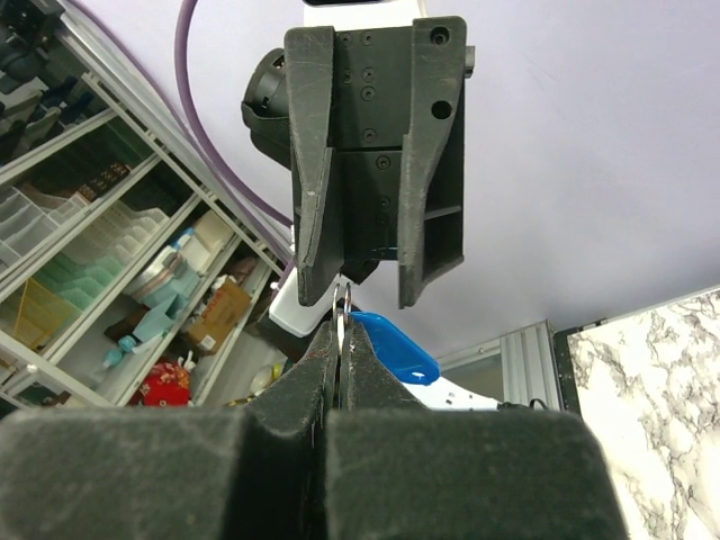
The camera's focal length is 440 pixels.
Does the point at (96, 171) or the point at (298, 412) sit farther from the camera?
The point at (96, 171).
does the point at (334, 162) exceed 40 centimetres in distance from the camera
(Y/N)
N
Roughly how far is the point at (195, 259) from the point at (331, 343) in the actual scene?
Approximately 250.4 centimetres.
